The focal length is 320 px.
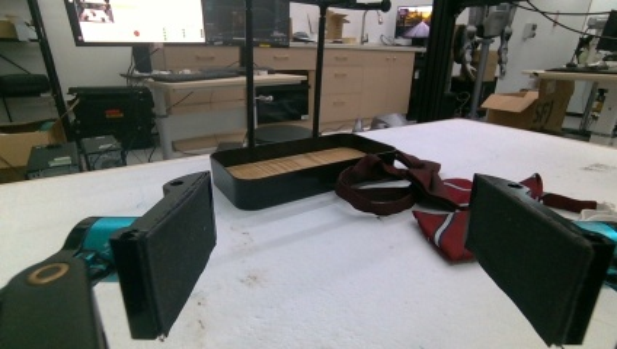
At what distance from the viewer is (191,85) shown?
1.32m

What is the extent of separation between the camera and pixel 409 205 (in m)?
0.29

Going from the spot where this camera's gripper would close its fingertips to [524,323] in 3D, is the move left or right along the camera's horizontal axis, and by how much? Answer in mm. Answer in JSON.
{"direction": "right", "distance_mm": 107}

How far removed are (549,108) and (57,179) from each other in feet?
8.54

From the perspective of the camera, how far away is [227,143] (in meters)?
2.56

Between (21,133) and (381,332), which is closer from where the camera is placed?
(381,332)

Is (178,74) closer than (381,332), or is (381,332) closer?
(381,332)

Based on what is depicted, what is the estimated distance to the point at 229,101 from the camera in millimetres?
2668

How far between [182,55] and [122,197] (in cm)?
226.1

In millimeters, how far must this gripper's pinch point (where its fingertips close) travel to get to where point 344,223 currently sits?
158

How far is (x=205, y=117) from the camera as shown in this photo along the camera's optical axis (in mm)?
1857

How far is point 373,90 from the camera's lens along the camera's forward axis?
331.6 centimetres

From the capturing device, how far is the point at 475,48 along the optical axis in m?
3.52

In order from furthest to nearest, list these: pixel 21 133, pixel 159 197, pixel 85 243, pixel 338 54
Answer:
pixel 338 54
pixel 21 133
pixel 159 197
pixel 85 243

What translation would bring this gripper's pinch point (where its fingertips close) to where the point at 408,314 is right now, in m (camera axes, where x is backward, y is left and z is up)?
(-0.061, -0.045, -0.070)

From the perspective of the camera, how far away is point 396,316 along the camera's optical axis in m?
0.17

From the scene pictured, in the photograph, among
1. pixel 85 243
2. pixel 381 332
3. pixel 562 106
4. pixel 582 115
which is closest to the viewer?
pixel 85 243

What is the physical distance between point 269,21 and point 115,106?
53.74 inches

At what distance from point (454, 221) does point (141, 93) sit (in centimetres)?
263.4

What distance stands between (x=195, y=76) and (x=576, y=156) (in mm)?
1402

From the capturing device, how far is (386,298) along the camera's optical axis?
7.30 inches

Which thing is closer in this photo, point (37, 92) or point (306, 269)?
point (306, 269)

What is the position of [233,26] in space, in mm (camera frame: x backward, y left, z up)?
(-1790, 428, 841)

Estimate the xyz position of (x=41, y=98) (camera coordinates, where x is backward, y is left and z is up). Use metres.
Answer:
(-2.315, 1.976, 0.565)

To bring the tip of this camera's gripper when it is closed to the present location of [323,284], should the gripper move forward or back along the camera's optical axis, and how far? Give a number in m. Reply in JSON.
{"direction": "forward", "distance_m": 0.082}

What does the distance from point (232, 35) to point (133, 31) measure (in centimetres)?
53.9

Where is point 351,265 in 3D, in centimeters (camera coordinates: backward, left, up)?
(-21.3, -2.9, -6.1)
